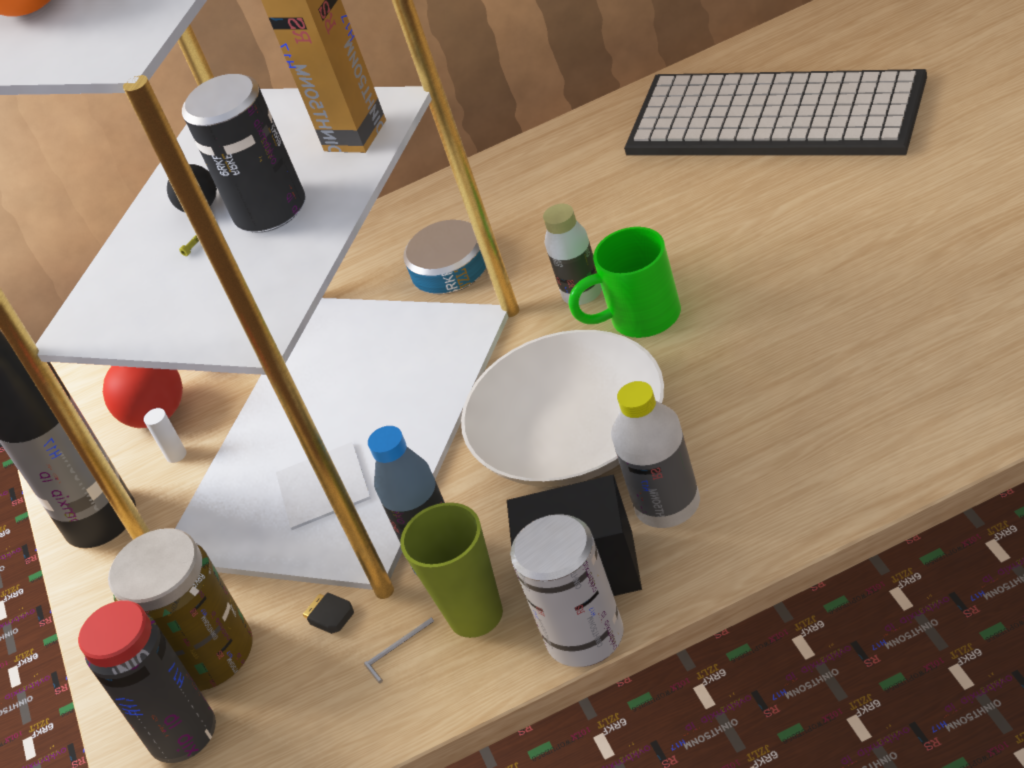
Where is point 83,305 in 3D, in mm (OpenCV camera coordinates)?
(-360, -66, 1466)

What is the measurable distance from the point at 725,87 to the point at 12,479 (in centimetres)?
165.4

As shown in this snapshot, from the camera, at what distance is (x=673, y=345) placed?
1658 mm

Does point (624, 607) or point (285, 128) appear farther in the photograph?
point (285, 128)

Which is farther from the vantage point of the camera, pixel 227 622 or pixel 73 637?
pixel 73 637

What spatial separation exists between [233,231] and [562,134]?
1.848ft

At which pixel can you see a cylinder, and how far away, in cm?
[165,435], 169.8 cm

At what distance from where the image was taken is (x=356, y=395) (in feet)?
5.616

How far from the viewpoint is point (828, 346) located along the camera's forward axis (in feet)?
5.264

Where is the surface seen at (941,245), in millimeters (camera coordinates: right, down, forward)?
(409, -132, 1661)

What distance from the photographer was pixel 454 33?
1973mm

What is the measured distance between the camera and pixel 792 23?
6.498 feet

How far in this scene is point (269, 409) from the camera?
1.730m

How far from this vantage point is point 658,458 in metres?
1.442

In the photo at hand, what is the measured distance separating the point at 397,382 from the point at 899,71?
63.1 centimetres

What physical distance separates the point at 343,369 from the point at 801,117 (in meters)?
0.547

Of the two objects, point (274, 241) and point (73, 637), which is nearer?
point (274, 241)

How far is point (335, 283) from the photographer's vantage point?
185.9 cm
